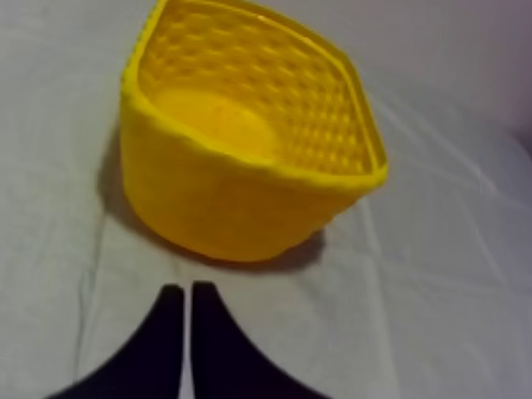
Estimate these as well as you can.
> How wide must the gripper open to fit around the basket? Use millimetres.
158 mm
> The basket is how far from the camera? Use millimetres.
255 mm
